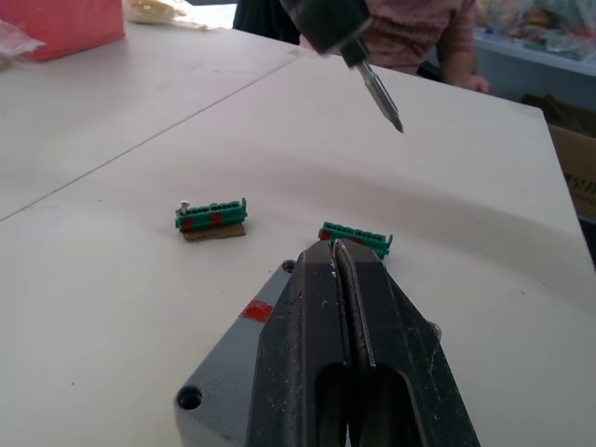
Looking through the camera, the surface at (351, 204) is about 12.1 inches away.
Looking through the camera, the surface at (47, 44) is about 17.7 inches away.
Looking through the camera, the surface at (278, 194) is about 12.0 inches away.
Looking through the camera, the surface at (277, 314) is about 2.7 inches away.
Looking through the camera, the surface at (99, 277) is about 8.6 inches away.
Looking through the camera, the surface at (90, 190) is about 10.9 inches away.
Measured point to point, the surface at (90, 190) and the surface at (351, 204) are 8.1 inches apart.
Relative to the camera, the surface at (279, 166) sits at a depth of 13.3 inches.
